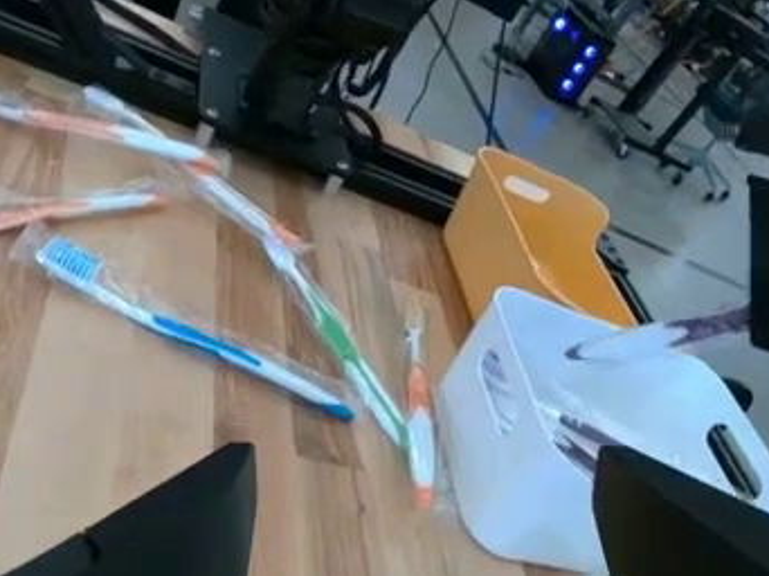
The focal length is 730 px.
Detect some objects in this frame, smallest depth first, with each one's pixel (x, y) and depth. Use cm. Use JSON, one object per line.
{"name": "blue toothbrush", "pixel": [64, 259], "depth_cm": 37.2}
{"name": "green toothbrush", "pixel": [331, 327], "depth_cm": 44.5}
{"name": "yellow plastic object", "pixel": [525, 226], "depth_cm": 64.4}
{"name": "black computer tower", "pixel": [572, 48], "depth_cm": 484.9}

